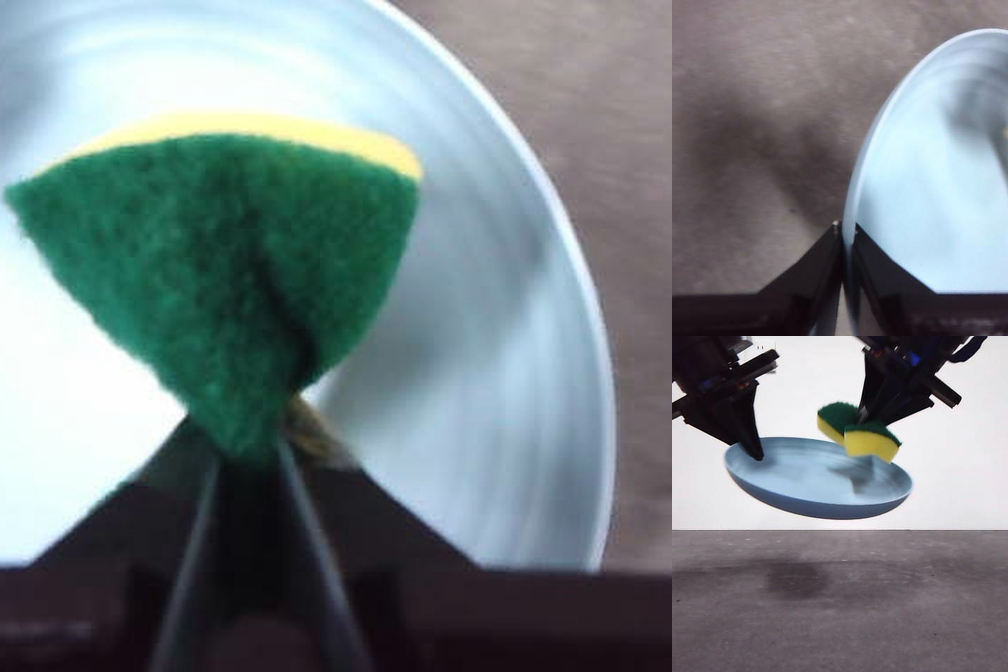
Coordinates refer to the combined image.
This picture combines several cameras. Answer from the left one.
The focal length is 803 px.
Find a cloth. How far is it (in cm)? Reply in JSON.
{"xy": [225, 267], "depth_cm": 10.8}
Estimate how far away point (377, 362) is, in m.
0.24
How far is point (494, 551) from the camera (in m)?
0.20
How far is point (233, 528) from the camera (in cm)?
11.3
